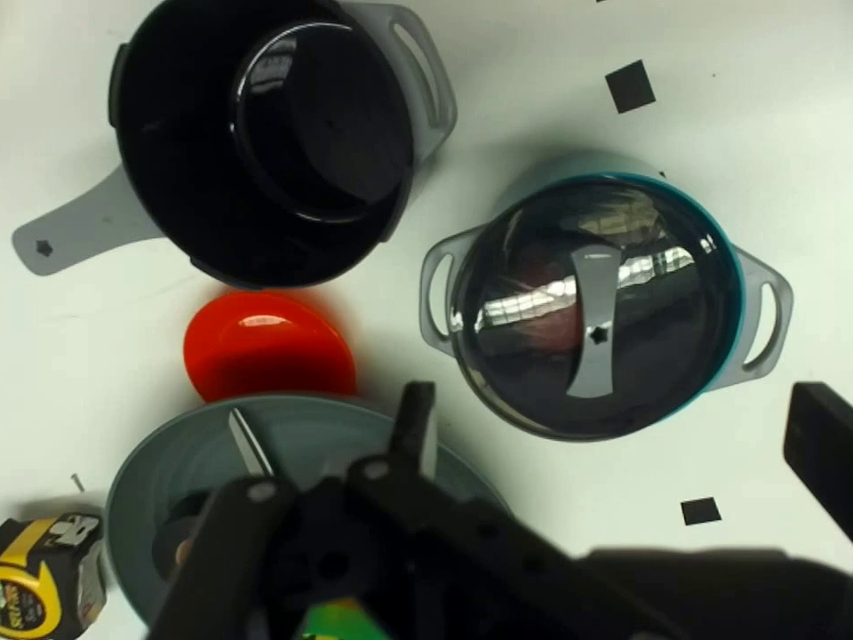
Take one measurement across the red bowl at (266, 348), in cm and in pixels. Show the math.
True size ≈ 8.9 cm
Opposite edges: (182, 348), (345, 341)
Apparent size = √((345 − 182)² + (348 − 341)²) = 163 px
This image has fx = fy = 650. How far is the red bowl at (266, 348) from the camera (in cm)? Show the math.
Distance from the camera = focal length × true size ÷ apparent size = 650 × 8.9 ÷ 163 = 35.5 cm
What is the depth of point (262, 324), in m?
0.35
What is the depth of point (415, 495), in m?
0.11
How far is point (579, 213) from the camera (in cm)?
23.5
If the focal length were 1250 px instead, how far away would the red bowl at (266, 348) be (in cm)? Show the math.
Distance from the camera = focal length × true size ÷ apparent size = 1250 × 8.9 ÷ 163 = 68.3 cm
